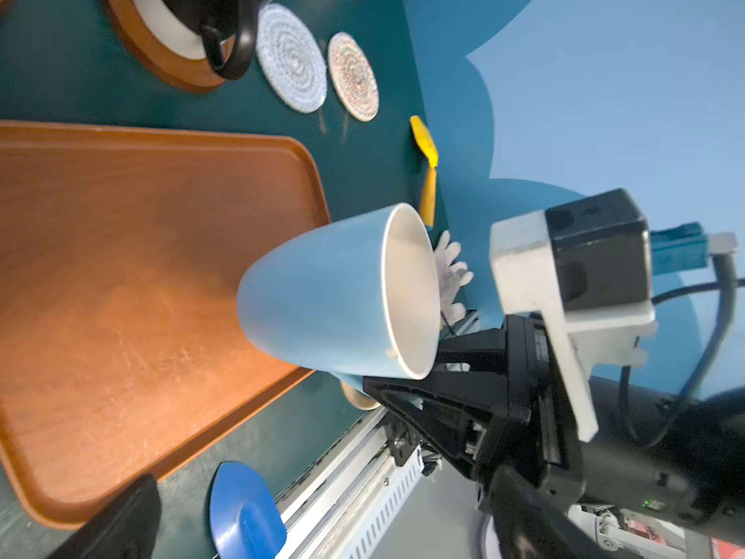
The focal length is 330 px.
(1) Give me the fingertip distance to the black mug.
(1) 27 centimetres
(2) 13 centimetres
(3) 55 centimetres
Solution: (1) 27 centimetres
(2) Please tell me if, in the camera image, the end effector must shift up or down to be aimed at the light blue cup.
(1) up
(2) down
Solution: (1) up
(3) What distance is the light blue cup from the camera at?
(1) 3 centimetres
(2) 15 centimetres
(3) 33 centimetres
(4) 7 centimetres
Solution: (2) 15 centimetres
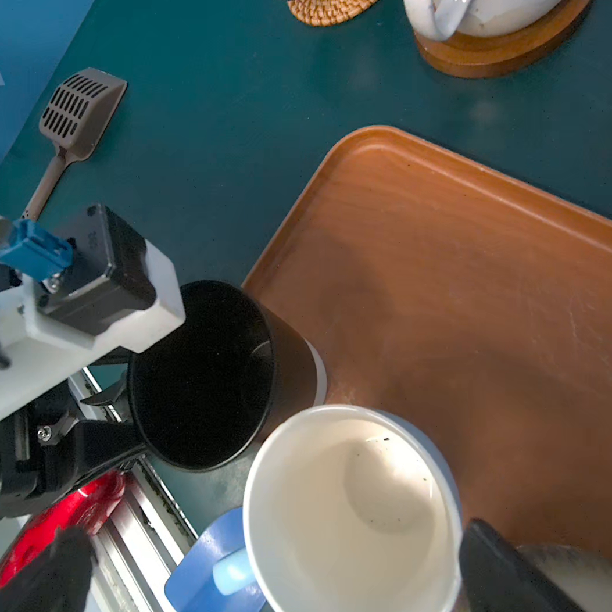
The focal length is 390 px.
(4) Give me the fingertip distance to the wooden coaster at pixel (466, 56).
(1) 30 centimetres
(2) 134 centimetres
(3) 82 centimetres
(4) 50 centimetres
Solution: (1) 30 centimetres
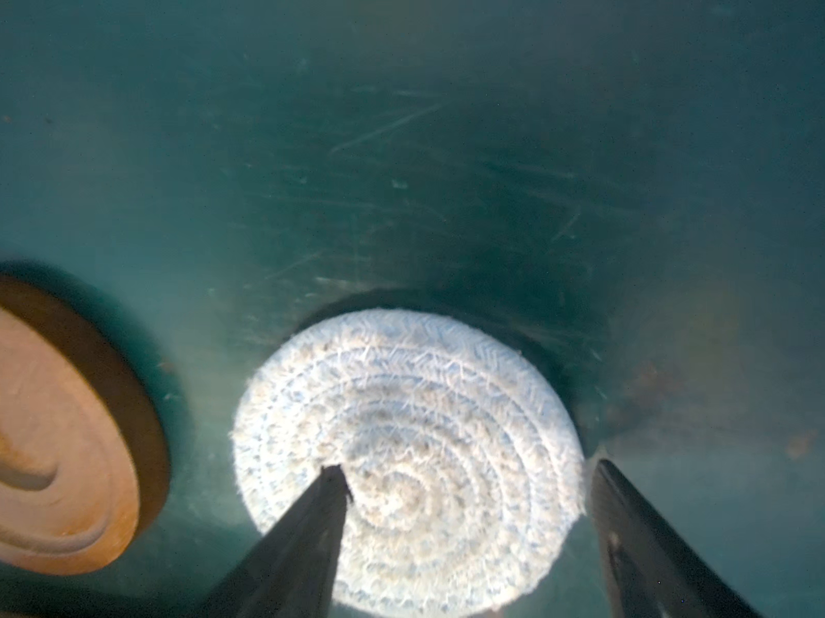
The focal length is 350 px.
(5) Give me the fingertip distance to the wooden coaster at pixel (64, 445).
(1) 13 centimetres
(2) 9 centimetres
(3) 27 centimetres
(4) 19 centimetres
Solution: (1) 13 centimetres
